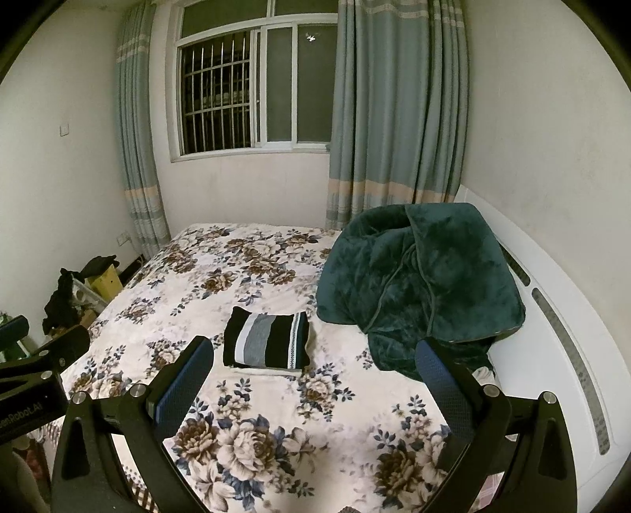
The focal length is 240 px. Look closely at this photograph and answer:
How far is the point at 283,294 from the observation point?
1.127 metres

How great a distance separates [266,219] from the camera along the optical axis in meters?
1.924

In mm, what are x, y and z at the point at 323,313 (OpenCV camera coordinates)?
(18, 184, 997)

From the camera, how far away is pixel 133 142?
1421 mm

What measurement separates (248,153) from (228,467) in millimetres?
1887

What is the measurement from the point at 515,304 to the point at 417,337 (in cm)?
42.7

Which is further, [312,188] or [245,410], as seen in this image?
[312,188]

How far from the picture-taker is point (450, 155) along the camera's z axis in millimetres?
1317

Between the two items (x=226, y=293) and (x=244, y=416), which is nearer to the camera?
(x=244, y=416)

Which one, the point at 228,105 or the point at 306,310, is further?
the point at 228,105

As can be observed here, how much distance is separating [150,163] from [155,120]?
39.9 centimetres

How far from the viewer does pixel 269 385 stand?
787 mm

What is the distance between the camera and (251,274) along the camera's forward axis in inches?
49.26

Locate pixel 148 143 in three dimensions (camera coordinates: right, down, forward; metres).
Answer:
(-1.481, -1.094, 1.518)

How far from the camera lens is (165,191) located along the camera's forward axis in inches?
74.48

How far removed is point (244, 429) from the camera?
62.9cm

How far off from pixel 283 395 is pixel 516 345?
894mm
